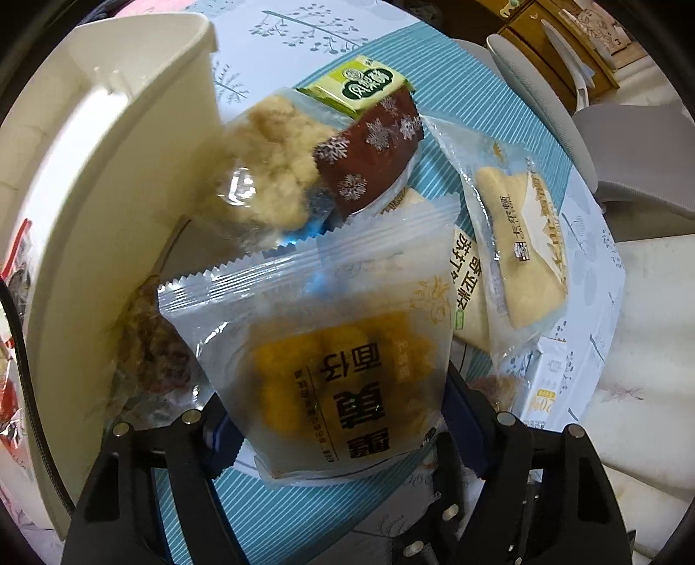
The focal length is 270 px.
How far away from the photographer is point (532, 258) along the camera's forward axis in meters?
0.131

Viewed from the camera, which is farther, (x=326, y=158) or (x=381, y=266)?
(x=326, y=158)

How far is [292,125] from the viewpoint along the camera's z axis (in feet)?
0.345

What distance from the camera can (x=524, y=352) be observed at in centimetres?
17.8

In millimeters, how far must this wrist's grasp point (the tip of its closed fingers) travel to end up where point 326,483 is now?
92

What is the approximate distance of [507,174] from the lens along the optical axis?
135 millimetres

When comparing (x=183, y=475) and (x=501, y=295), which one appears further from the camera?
(x=501, y=295)

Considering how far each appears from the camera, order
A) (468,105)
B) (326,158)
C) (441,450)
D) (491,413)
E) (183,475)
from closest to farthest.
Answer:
(183,475)
(491,413)
(326,158)
(441,450)
(468,105)

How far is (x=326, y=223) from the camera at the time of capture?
0.393 feet

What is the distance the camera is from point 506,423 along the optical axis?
0.069m

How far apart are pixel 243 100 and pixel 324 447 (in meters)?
0.198

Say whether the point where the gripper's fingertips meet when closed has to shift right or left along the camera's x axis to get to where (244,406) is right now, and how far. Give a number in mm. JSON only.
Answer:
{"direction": "left", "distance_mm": 33}

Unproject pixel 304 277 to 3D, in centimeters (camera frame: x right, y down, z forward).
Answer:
(-1.1, -0.5, 7.2)

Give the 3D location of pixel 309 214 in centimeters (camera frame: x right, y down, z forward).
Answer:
(-1.6, -3.6, 11.4)

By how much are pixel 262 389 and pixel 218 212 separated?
0.254 feet

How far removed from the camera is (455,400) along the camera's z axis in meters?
0.087

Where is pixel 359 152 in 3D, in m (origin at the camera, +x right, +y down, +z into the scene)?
(0.005, -0.061, 0.103)

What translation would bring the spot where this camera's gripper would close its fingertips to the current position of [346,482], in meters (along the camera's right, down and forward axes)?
(0.001, 0.091, 0.018)

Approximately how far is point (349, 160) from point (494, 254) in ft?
0.307

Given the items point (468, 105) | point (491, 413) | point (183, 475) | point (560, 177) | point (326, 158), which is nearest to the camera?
point (183, 475)

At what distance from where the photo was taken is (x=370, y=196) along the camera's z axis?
11.9 cm

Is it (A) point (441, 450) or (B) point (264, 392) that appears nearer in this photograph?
(B) point (264, 392)

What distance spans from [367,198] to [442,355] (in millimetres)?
76

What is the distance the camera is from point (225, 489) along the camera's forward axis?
131 millimetres

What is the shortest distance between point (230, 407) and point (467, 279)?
0.446ft

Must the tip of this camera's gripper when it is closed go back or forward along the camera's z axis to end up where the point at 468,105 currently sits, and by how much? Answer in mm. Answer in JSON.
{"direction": "forward", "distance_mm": 35}

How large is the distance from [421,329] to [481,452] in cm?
4.5
